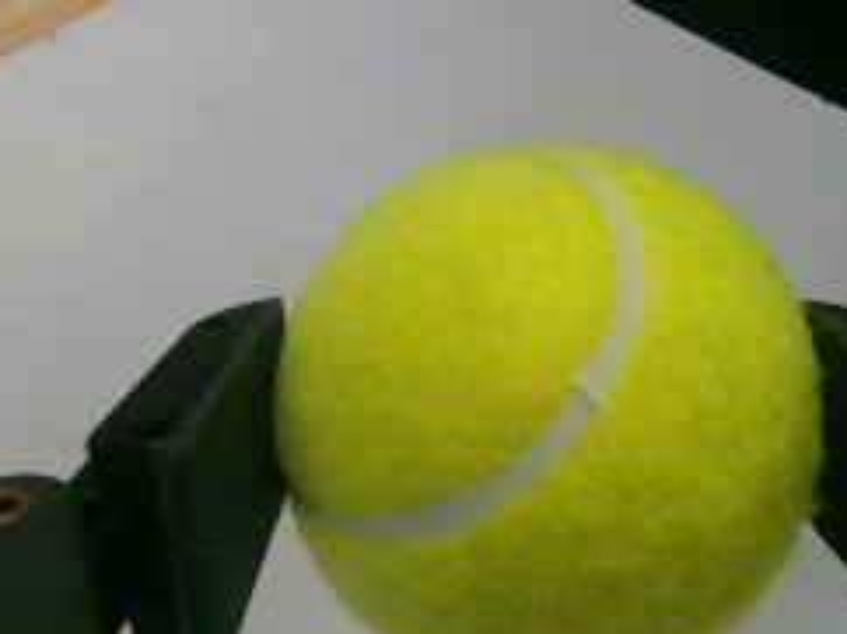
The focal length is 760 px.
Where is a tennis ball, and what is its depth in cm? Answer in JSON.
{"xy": [547, 411], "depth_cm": 7.8}
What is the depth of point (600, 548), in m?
0.079
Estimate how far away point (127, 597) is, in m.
0.079
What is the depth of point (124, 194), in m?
0.241
